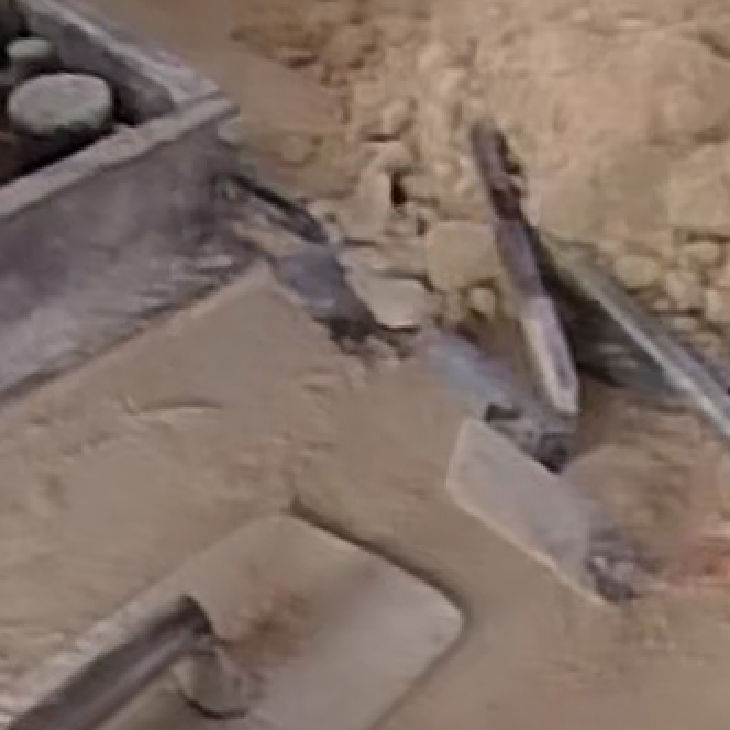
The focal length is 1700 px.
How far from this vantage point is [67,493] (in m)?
0.91

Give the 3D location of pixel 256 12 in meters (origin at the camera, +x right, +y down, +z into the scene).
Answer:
(-0.083, -0.264, 1.307)

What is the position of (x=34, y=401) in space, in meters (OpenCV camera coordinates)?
(-0.185, 0.020, 0.948)

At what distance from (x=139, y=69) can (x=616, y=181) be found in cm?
29.5

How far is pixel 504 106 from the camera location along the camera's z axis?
1132 millimetres

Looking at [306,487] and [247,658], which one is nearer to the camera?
[247,658]

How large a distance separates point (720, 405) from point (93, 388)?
0.35 m

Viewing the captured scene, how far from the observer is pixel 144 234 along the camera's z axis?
100.5 cm

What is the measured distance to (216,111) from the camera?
3.226ft

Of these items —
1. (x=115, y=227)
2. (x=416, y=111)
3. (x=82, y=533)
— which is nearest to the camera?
(x=82, y=533)

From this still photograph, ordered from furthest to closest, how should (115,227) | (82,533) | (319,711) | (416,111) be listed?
(416,111), (115,227), (82,533), (319,711)

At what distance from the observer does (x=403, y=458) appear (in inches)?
36.24

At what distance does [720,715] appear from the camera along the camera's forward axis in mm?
813

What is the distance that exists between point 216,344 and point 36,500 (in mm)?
159

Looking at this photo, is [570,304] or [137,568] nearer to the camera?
[137,568]

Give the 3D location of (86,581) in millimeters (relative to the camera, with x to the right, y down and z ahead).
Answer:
(-141, 109, 852)

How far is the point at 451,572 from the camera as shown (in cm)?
85.3

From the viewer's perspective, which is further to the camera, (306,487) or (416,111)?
(416,111)

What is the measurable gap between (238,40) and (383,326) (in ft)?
1.18

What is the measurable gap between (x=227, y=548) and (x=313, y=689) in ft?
0.30

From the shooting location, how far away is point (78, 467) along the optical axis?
92.1cm

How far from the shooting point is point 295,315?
3.346ft

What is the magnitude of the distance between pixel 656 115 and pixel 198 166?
290mm
